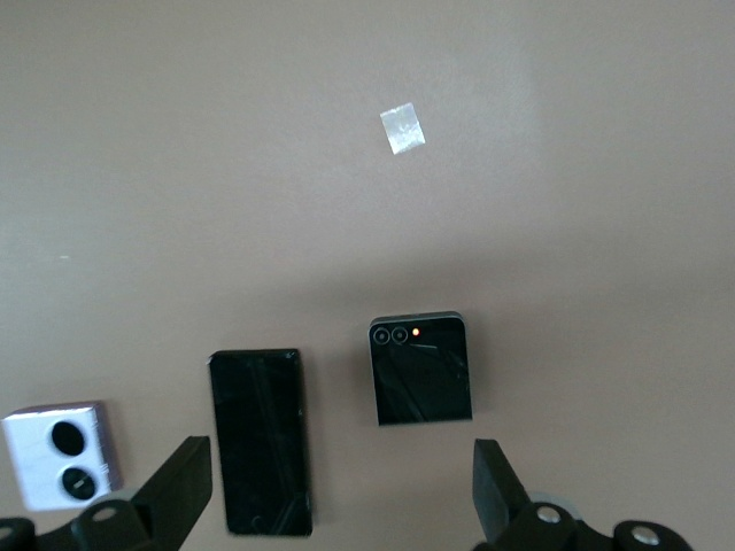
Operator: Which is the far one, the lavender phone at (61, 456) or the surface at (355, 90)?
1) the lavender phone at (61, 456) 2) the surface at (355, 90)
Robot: 1)
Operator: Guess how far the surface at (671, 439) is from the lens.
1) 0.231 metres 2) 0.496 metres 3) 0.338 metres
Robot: 3)
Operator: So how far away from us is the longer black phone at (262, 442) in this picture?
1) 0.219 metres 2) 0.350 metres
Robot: 2)
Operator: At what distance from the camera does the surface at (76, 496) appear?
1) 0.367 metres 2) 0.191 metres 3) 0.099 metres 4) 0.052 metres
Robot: 1)
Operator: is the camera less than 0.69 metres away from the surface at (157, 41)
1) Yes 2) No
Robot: 1)
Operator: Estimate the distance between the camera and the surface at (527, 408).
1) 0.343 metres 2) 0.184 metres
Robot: 1)
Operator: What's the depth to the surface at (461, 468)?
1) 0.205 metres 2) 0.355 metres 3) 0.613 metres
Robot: 2)
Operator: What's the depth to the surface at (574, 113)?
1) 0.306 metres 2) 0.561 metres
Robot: 1)
